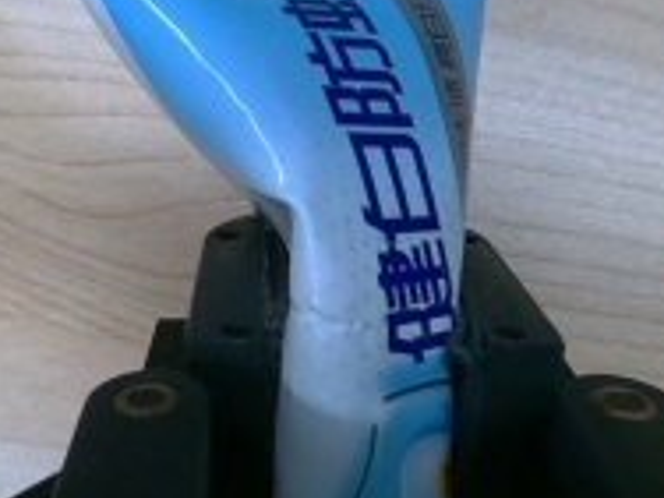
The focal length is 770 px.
Q1. depth from camera for the spot at column 588, row 153
A rough figure will do. Answer in a sentence.
A1. That's 14 centimeters.

Q2. what is distance of the spot at column 118, row 210 to the camera
A rough figure will do. Answer in a sentence.
A2. I'd say 14 centimeters.

Q3. What's the difference between how far the spot at column 68, row 277 is and how far the spot at column 453, row 432 is from the camera? A rough figure will do. Tell me briefly.
A3. About 5 centimeters.

Q4. please estimate depth for the spot at column 633, row 351
A rough figure will do. Answer in a sentence.
A4. The camera is 13 centimeters from the spot at column 633, row 351.

Q5. Estimate, in the real 3D scene, the distance from the spot at column 588, row 153 to the spot at column 453, row 432. A rough figure will do. Tell me briefly.
A5. Close to 7 centimeters.

Q6. Tell me how far into the scene the spot at column 203, row 231 sits, measured from the camera. A rough figure will do. Tell me briefly.
A6. Roughly 14 centimeters from the viewpoint.

Q7. Checking: how far is the spot at column 573, row 323 from my camera right now? A rough figure will do. Tell me briefly.
A7. Around 13 centimeters.

